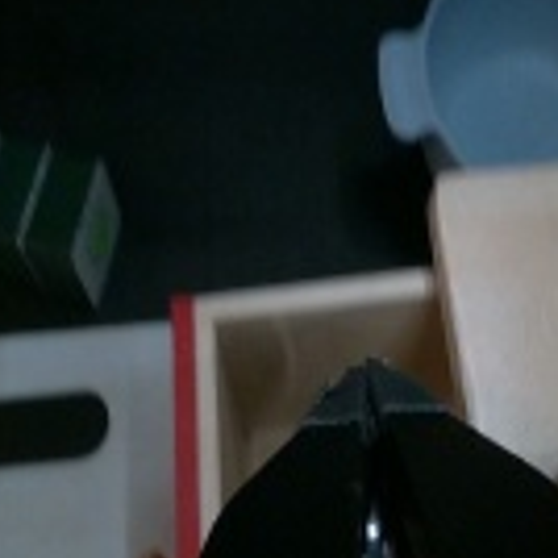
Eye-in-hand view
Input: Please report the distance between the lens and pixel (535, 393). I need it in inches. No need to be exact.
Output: Roughly 5 in
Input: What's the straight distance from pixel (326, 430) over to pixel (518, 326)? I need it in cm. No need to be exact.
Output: Roughly 5 cm
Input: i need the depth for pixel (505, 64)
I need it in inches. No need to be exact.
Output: Roughly 10 in
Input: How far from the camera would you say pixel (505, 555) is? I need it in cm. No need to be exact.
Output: Roughly 7 cm
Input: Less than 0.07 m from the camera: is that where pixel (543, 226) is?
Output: Nope
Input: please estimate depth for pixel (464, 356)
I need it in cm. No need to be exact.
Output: Roughly 13 cm
